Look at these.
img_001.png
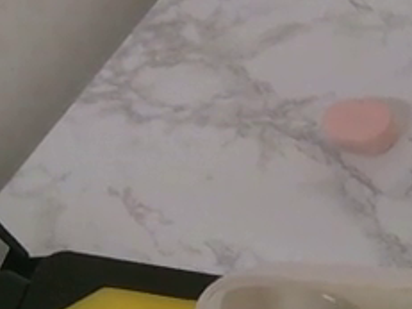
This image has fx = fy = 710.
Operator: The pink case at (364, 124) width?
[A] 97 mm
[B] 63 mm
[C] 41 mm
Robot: B
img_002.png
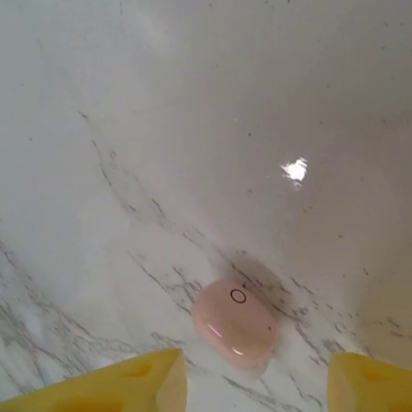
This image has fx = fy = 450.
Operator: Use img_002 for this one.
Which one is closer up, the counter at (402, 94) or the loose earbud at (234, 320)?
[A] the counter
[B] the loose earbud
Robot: A
